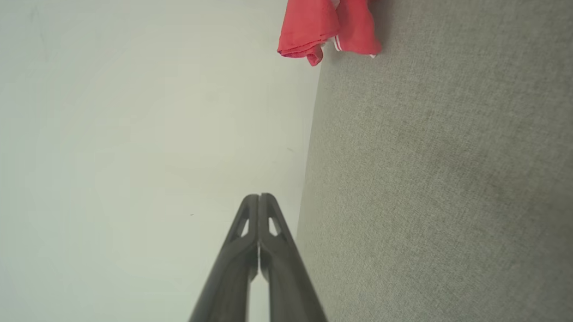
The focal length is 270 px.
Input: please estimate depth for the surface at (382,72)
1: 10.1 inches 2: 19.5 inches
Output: 1: 10.1 inches
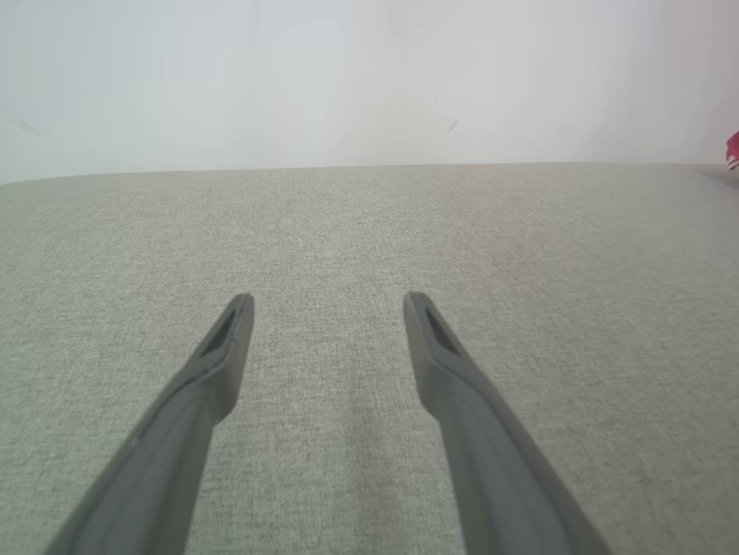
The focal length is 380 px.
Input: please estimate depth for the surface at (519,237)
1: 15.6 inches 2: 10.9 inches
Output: 2: 10.9 inches
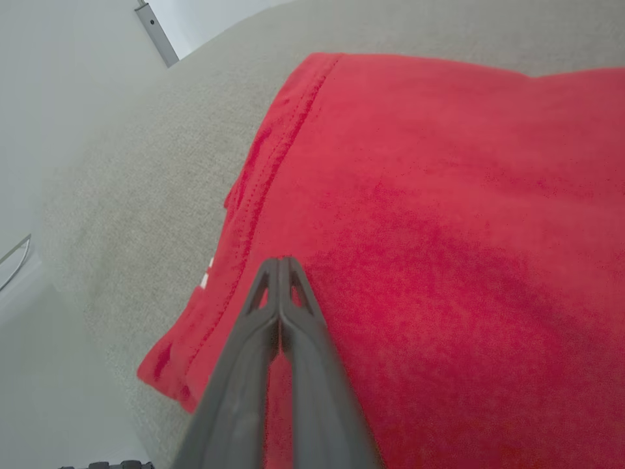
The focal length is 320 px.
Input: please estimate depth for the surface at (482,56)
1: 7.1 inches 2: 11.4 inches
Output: 1: 7.1 inches
